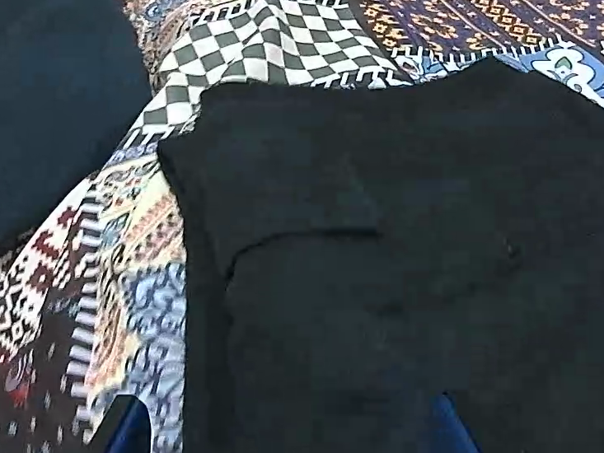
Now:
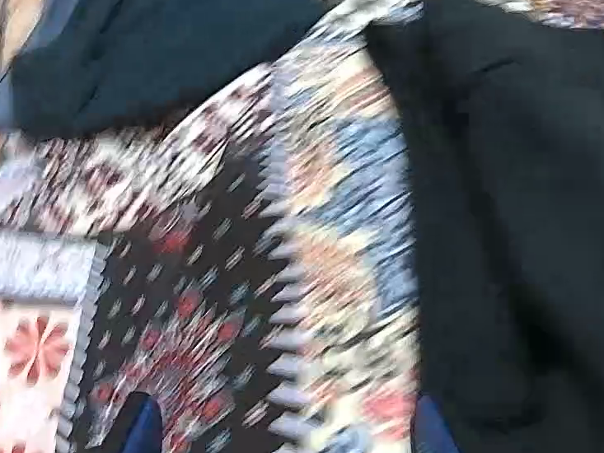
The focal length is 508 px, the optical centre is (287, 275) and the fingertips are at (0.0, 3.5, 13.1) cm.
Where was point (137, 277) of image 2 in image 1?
[0, 431]
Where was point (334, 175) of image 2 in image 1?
[130, 346]
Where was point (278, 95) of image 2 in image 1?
[90, 230]
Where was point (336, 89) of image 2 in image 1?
[137, 225]
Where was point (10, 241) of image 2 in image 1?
out of view
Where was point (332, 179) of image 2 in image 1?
[128, 350]
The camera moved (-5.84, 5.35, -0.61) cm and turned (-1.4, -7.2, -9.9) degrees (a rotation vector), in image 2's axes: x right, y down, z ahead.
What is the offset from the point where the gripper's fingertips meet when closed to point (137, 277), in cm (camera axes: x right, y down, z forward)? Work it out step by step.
In image 1: (0, 431)
Lens distortion: too large to triangulate
Depth by eye ≈ 26.6 cm
Right of the camera ≈ -8.1 cm
Down from the camera ≈ 0.1 cm
Offset = (right, down, depth) − fingertips = (-8.1, 0.1, 26.6) − (0.0, 3.5, 13.1) = (-8.1, -3.4, 13.5) cm
Between the fingers? no
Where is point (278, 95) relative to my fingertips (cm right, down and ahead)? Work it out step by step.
In image 1: (90, 230)
Lens distortion: too large to triangulate
Depth by eye ≈ 26.3 cm
Right of the camera ≈ -0.5 cm
Down from the camera ≈ -9.8 cm
Offset = (right, down, depth) − fingertips = (-0.5, -9.8, 26.3) − (0.0, 3.5, 13.1) = (-0.5, -13.3, 13.2) cm
Between the fingers? no
